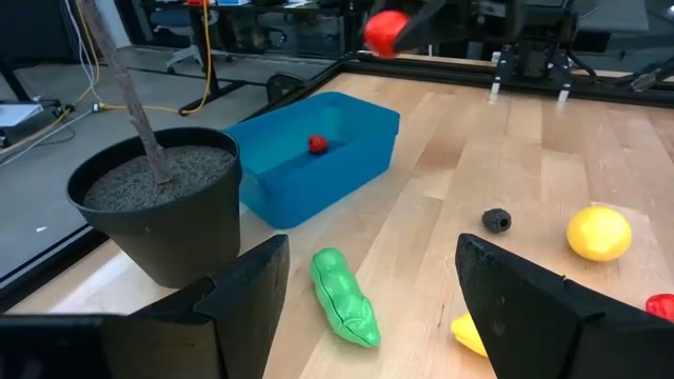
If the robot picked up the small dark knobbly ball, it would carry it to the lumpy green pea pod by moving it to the left in the frame.
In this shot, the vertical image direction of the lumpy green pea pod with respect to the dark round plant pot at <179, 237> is down.
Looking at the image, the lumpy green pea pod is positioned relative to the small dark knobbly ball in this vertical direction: down.
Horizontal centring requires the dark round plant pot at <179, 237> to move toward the right.
